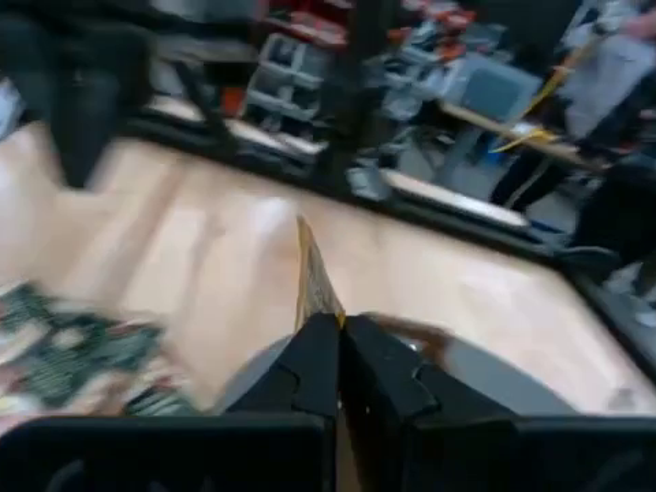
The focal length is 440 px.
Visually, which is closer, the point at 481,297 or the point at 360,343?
the point at 360,343

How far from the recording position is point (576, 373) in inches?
18.04

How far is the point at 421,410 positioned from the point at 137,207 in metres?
0.41

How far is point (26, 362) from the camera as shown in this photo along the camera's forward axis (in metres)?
0.24

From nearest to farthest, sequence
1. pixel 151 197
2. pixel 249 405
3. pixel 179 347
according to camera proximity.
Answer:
pixel 249 405
pixel 179 347
pixel 151 197

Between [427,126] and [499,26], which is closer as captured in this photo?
[427,126]

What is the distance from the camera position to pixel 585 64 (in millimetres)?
2272

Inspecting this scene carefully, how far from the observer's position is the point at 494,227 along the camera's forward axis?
0.67 m

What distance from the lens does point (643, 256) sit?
5.987 ft

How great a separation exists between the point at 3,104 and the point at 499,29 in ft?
11.61

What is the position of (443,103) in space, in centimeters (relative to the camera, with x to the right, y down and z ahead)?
(50.0, -62.4, 199.1)

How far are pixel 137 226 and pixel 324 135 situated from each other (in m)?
0.28

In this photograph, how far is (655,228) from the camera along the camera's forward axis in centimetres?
169.6

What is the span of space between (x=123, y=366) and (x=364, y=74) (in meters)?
0.40

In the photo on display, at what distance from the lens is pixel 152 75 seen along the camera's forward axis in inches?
8.73

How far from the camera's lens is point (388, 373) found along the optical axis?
7.3 centimetres

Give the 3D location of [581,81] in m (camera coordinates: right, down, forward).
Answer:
(1.256, -0.820, 2.310)

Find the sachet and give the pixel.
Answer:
(313, 286)
